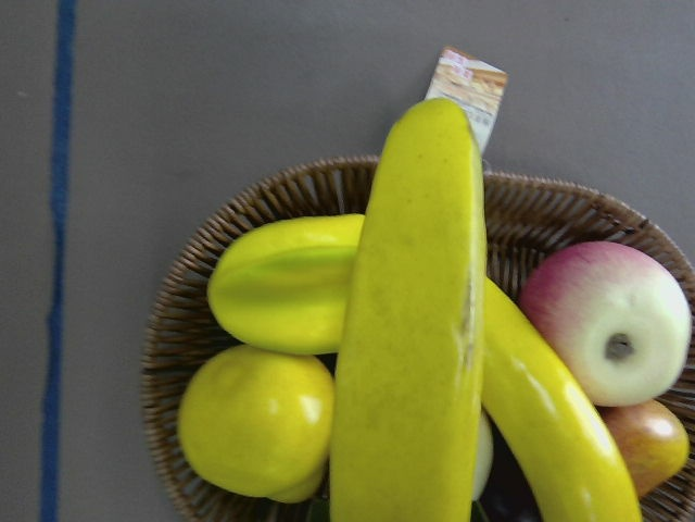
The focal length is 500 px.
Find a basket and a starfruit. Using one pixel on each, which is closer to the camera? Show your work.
Basket: pixel (186, 326), depth ≈ 25.9 cm
Starfruit: pixel (282, 283), depth ≈ 22.9 cm
Compare the depths: 22.9 < 25.9
Closer: starfruit
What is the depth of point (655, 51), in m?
0.32
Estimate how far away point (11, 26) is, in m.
0.28
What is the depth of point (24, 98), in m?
0.28
